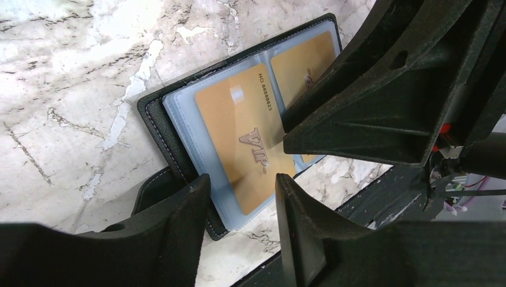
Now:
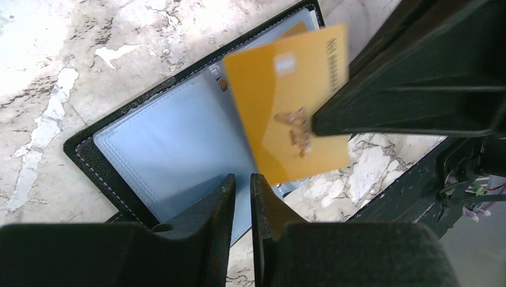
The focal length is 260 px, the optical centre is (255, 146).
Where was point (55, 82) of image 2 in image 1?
[147, 50]
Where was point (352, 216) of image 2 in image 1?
[354, 195]
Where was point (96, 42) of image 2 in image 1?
[178, 22]
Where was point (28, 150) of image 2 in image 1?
[122, 101]
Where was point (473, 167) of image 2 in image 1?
[453, 164]
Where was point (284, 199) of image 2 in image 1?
[302, 171]
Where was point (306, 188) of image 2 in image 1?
[320, 164]
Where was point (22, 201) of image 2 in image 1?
[113, 142]
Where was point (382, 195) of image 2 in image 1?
[378, 181]
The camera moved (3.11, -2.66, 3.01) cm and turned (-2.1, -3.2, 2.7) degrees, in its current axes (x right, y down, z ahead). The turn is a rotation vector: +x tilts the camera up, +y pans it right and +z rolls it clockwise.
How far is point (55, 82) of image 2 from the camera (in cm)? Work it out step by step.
Match in image 1: (147, 50)
Lens distortion: small
Without the rotation = (147, 50) rotated by (2.1, 3.2, -2.7) degrees = (158, 46)
Shift in x = 158 − 55 = 103 px
Pixels from centre = 158 − 255 = -97 px
Depth = (focal length × move right − pixels from centre × move ahead) / shift = (260 × 3.11 − (-97) × 3.01) / 103 = (808.6 − (-291.97)) / 103 = 1100.57 / 103 = 10.7 cm
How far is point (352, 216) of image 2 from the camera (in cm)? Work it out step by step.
Match in image 1: (354, 195)
Lens distortion: small
Without the rotation = (354, 195) rotated by (2.1, 3.2, -2.7) degrees = (372, 181)
Shift in y = 181 − 216 = -35 px
Pixels from centre = 181 − 146 = 35 px
Depth = (focal length × move down − pixels from centre × move ahead) / shift = (260 × (-2.66) − 35 × 3.01) / (-35) = (-691.6 − 105.35) / (-35) = -796.95 / (-35) = 22.8 cm
